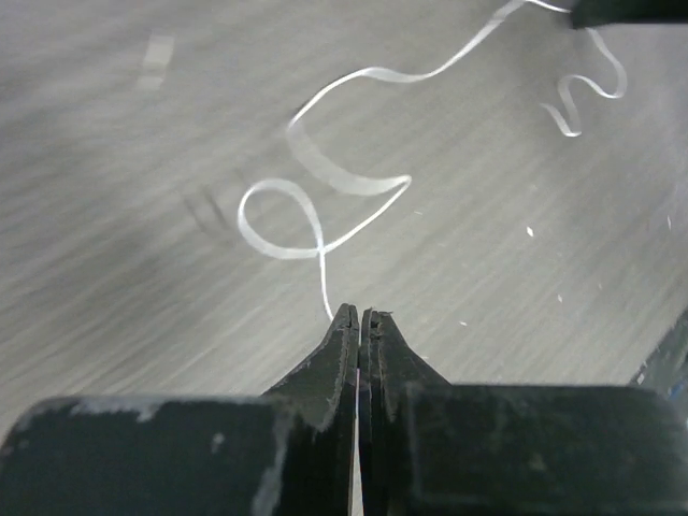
**Question:** Let me know the depth of the spot at pixel <216, 199>.
Options: 0.305 meters | 0.207 meters
**Answer:** 0.207 meters

**Question:** hey which is further back, the spot at pixel <547, 247> or the spot at pixel <272, 264>
Options: the spot at pixel <547, 247> | the spot at pixel <272, 264>
**Answer:** the spot at pixel <547, 247>

**Question:** Next: the spot at pixel <630, 321> or the spot at pixel <172, 126>, which is closer to the camera?
Options: the spot at pixel <172, 126> | the spot at pixel <630, 321>
**Answer:** the spot at pixel <172, 126>

